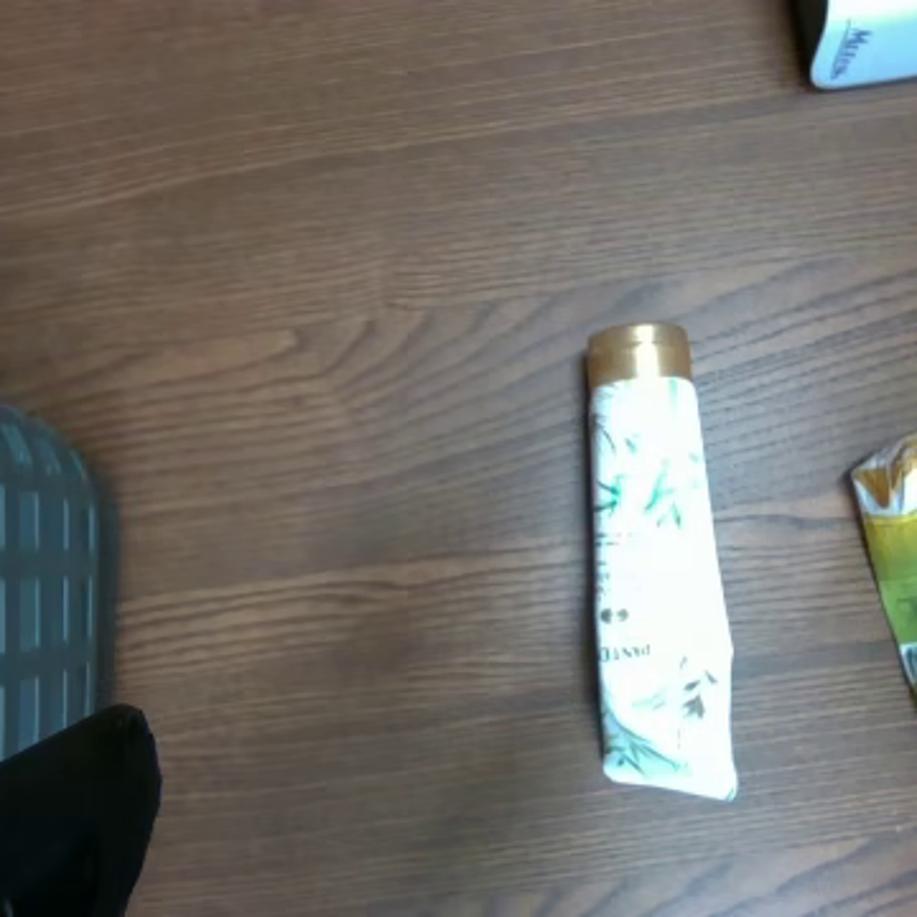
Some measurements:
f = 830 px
Is the width of the white plastic tube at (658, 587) too great for fingers that open to 10 cm?
Answer: no
which way should the white plastic tube move sideways to be horizontally centered in the image? one word please.
Answer: left
